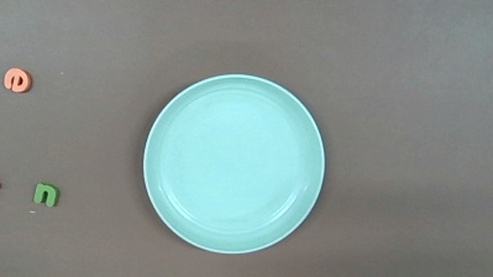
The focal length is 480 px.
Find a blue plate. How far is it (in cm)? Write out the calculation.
Pixel: (234, 149)
Edge pixels: (194, 244), (274, 84)
Apparent size = √((274 − 194)² + (244 − 84)²) = 179 px
Physical size ≈ 19.8 cm
Depth = focal length × physical size ÷ apparent size = 480 × 19.8 ÷ 179 = 53.1 cm
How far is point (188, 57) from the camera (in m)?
0.521
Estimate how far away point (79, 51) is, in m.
0.518
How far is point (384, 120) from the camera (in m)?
0.538
